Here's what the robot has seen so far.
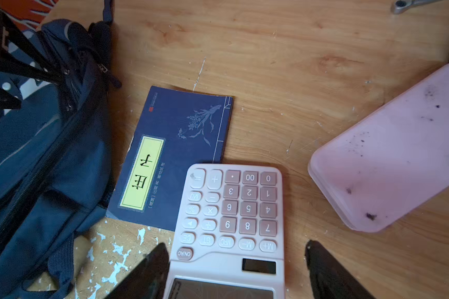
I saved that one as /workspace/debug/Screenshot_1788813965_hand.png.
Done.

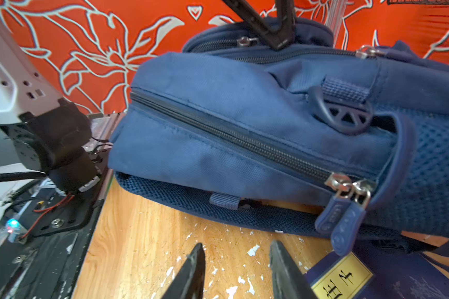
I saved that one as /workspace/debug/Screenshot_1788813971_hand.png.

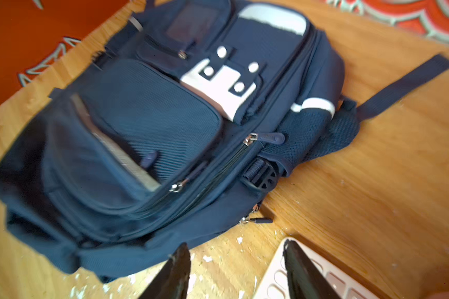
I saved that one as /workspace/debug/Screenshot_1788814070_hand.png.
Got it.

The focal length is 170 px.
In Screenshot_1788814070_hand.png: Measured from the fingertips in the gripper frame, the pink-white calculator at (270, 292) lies 0.03 meters right, 0.11 meters down and 0.03 meters forward.
